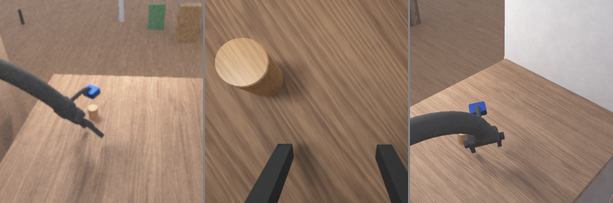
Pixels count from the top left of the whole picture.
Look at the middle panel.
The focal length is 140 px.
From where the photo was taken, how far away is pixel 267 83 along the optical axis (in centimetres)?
13.3

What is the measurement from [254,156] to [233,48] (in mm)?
107

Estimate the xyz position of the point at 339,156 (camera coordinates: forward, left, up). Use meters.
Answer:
(0.156, -0.038, -0.062)

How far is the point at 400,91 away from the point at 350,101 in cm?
6.4

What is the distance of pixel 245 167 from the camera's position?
6.38 inches

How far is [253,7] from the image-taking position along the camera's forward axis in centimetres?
18.2

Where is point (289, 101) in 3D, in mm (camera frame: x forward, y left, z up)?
(166, 18, 0)

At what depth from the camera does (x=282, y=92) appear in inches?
6.62

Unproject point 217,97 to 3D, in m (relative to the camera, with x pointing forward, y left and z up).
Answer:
(0.172, 0.092, 0.005)

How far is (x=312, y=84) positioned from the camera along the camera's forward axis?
0.167m

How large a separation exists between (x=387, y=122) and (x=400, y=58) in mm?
83

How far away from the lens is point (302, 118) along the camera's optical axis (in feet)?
0.536

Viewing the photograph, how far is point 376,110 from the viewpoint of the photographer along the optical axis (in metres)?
0.158

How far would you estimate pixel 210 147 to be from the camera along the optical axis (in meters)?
0.167

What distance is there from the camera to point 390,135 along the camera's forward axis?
0.504ft
